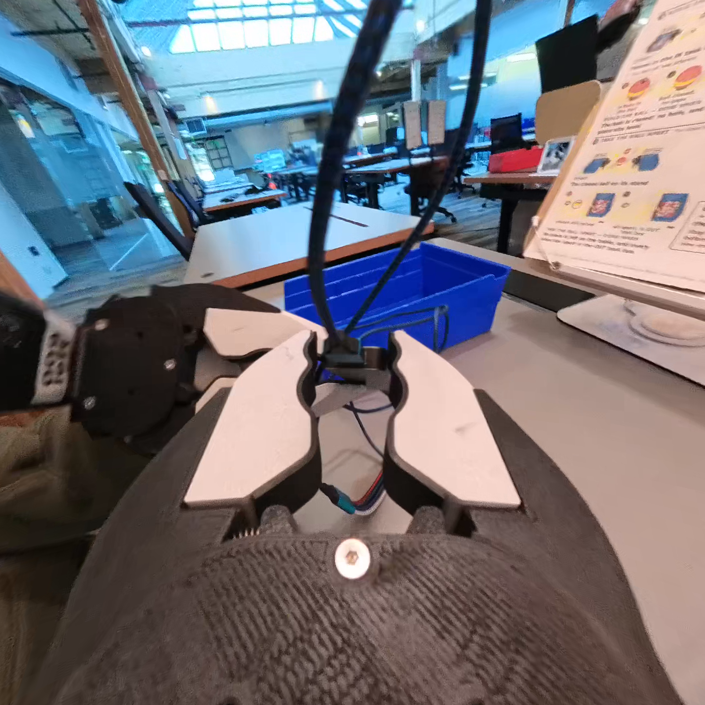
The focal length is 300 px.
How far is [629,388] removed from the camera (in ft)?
1.103

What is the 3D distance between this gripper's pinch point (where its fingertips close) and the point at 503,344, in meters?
0.366

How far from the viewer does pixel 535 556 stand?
0.054 meters

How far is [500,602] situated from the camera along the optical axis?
1.78 inches

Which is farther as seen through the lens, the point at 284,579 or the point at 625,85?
the point at 625,85

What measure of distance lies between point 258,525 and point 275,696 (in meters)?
0.031

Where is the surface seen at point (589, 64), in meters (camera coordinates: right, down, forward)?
(1.069, -1.299, 1.332)

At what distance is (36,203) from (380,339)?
6031 millimetres

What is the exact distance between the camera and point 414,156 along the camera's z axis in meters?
3.496

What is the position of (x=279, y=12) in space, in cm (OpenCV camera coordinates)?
(-117.1, -546.5, 475.1)

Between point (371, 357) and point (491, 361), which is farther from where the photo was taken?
point (491, 361)

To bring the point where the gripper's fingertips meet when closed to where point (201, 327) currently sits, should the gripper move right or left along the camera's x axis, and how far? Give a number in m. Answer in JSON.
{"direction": "left", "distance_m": 0.083}

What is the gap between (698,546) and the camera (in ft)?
0.691

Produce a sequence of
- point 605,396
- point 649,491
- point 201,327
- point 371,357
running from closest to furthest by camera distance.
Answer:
point 371,357, point 201,327, point 649,491, point 605,396

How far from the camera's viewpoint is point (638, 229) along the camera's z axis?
12.73 inches

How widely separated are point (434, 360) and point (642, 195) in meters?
0.401

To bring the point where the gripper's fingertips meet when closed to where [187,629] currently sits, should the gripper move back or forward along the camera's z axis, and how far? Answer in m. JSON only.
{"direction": "back", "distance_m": 0.102}

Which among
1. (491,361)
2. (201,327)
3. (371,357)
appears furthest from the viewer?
(491,361)

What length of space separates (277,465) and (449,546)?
0.131ft

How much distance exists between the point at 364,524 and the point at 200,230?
1.710 meters

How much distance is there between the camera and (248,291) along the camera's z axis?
0.790 meters

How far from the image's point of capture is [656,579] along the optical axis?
20.0 cm

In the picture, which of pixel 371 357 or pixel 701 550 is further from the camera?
pixel 701 550

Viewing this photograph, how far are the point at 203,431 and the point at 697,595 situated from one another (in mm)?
315

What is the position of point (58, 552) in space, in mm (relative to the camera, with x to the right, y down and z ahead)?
(-258, 175, 259)

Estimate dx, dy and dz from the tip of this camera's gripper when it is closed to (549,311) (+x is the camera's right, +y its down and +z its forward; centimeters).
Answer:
(32.9, -6.1, 35.0)

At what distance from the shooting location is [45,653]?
194mm
